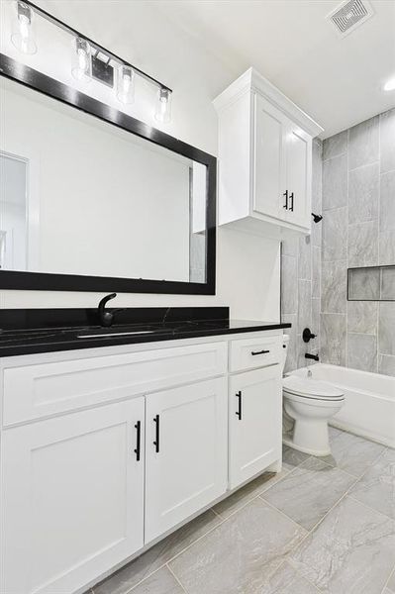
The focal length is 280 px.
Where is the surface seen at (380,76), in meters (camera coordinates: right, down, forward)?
(1.39, -1.67, 2.16)

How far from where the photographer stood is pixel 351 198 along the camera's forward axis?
279cm

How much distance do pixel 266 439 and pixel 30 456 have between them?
1.21 metres

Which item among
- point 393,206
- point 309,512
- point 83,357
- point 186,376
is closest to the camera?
point 83,357

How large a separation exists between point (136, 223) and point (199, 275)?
0.52 metres

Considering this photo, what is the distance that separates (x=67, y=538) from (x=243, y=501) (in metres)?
0.93

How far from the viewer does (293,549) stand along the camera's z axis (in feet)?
3.98

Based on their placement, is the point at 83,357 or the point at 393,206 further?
the point at 393,206

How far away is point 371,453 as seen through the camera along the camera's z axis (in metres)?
1.98

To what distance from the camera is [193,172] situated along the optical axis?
6.11 feet

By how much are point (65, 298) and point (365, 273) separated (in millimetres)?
2612

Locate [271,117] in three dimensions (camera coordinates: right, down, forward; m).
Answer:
(0.47, -1.14, 1.81)

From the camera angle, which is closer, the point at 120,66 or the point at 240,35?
the point at 120,66

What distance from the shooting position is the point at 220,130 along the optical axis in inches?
76.7

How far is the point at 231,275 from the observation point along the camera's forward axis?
2041mm

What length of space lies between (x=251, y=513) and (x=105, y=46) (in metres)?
2.48

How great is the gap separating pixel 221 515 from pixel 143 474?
617 millimetres

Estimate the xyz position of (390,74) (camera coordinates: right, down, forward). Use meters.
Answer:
(1.46, -1.68, 2.15)

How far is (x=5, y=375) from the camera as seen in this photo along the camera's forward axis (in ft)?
2.55

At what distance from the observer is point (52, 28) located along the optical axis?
1.29m

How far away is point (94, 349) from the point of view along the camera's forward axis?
94cm

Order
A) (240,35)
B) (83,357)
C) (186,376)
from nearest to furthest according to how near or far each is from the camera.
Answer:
(83,357) < (186,376) < (240,35)

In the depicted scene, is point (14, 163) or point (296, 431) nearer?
point (14, 163)
